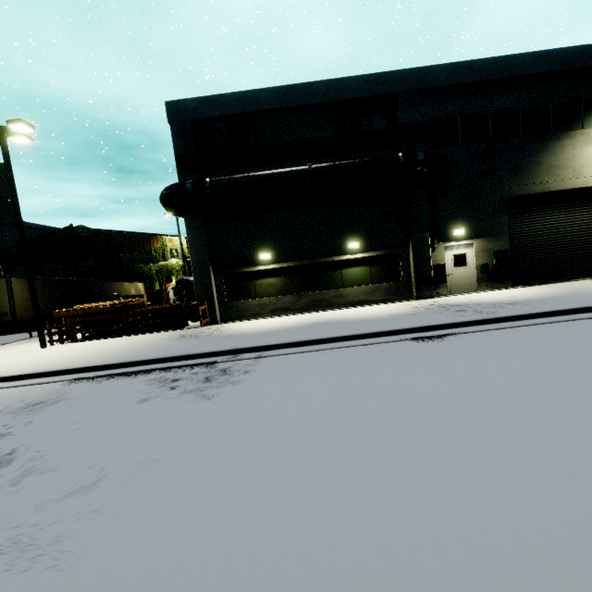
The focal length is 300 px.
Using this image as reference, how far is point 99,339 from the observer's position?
14.1 metres

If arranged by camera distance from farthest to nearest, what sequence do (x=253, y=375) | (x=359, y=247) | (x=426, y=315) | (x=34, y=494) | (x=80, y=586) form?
(x=359, y=247), (x=426, y=315), (x=253, y=375), (x=34, y=494), (x=80, y=586)

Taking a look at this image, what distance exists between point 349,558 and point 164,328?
1385cm

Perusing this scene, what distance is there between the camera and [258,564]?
2.40m

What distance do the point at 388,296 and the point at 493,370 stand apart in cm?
965

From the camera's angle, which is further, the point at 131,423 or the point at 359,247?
the point at 359,247

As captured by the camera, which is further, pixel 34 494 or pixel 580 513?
pixel 34 494

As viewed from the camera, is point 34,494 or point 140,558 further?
point 34,494

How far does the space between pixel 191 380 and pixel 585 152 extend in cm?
2037

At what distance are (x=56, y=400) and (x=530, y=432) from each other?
30.4 feet

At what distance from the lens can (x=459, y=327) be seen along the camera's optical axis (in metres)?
8.77

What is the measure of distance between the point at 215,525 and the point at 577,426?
14.3 feet

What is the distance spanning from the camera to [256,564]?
240cm

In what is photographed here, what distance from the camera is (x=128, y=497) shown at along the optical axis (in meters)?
3.38

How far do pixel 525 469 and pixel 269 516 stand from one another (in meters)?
2.66

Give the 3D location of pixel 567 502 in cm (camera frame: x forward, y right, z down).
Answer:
(262, 240, 183)

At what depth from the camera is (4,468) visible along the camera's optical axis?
4336 mm

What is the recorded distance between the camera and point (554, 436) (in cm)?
352

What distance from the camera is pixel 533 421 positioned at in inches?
152

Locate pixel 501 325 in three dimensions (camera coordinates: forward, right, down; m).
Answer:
(8.53, 5.93, 0.84)

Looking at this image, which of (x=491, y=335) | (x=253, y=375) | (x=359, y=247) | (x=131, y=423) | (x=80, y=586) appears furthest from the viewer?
(x=359, y=247)

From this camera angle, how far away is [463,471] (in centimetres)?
313

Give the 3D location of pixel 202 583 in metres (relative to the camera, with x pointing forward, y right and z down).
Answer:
(2.30, -0.73, 2.24)
